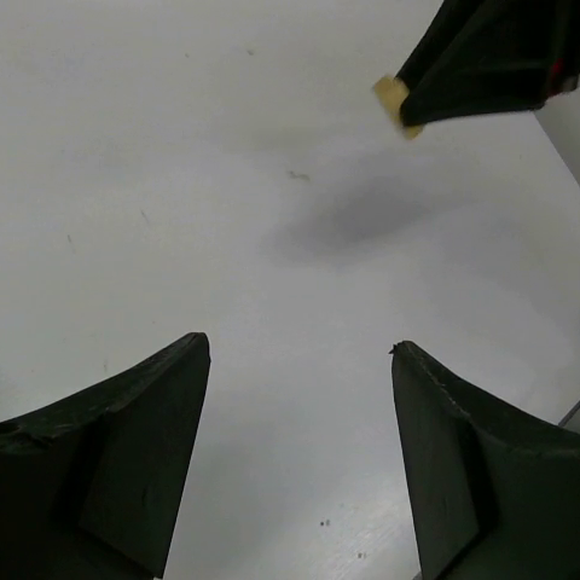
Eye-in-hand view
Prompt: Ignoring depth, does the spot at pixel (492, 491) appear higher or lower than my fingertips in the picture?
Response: The spot at pixel (492, 491) is lower in the picture.

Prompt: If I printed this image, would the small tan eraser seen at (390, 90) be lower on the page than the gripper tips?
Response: No.

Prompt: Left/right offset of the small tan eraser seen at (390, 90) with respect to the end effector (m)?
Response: Just about 0.046m right.

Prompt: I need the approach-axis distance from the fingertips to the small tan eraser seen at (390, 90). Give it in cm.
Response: The small tan eraser seen at (390, 90): 17.2cm.

